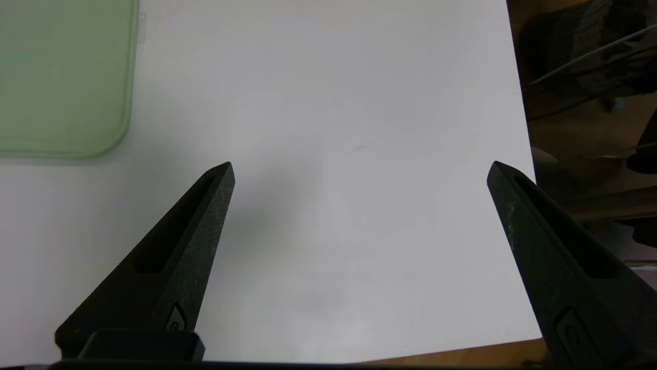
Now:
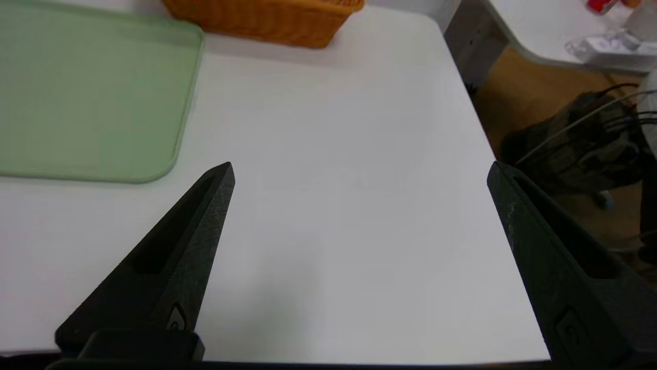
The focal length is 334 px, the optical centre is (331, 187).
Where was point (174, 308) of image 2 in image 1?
on the gripper
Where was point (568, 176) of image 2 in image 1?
[587, 79]
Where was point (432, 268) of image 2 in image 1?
[430, 250]
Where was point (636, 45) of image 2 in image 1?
out of view
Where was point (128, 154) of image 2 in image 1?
[63, 113]
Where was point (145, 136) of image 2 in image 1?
[81, 84]
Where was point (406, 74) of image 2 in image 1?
out of view
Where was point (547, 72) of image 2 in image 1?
out of view
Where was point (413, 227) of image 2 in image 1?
[415, 202]
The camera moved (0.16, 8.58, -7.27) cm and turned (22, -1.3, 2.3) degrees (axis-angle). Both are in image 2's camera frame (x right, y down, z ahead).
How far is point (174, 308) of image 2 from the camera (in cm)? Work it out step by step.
Same point in image 1: it moves with the camera, so can't triangulate
Depth ~ 7.3 cm
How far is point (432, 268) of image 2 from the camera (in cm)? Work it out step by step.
Same point in image 1: (430, 250)
Lens distortion: small
Without the rotation = (430, 250) rotated by (-22, 1.3, -2.3) degrees = (461, 397)
Shift in y = 397 - 268 = 129 px
Pixels from centre = 397 - 187 = 210 px
Depth = (focal length * move down - pixels from centre * move ahead) / shift = (334 * 8.58 - 210 * (-7.27)) / 129 = (2865.72 - (-1526.7)) / 129 = 4392.42 / 129 = 34.0 cm
